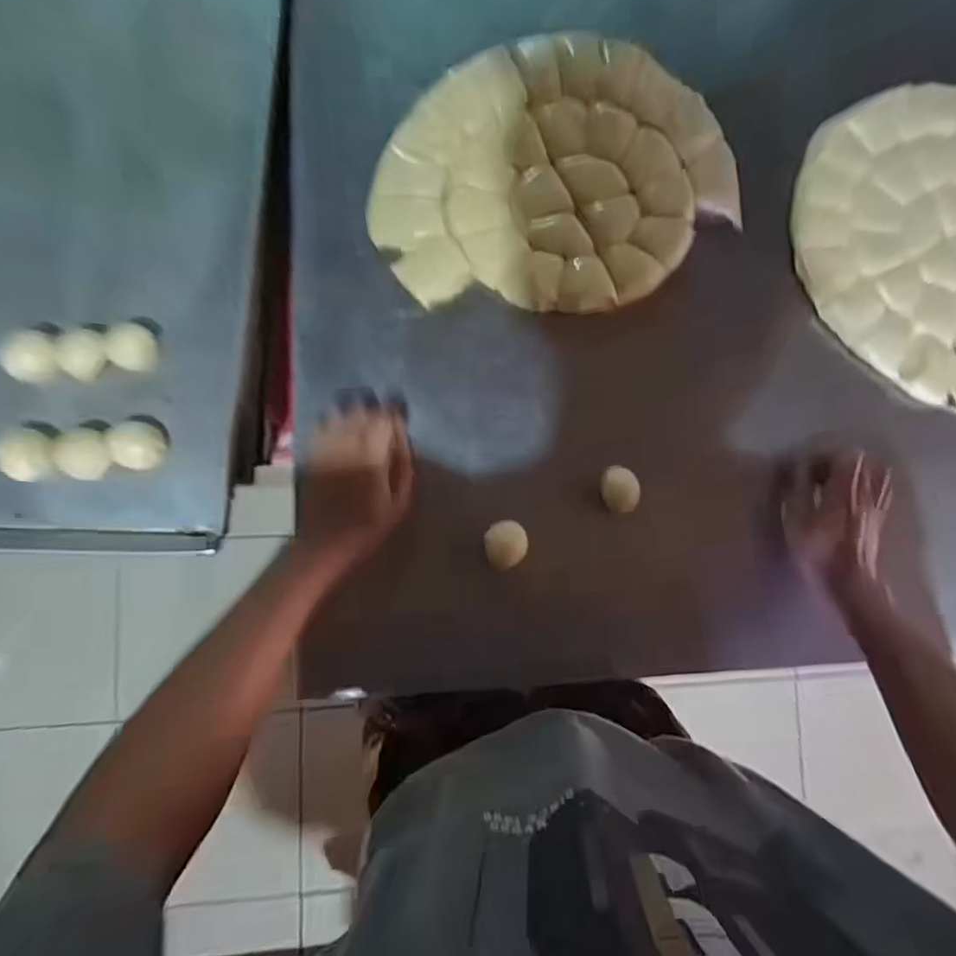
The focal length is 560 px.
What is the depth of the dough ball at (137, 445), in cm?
45.0
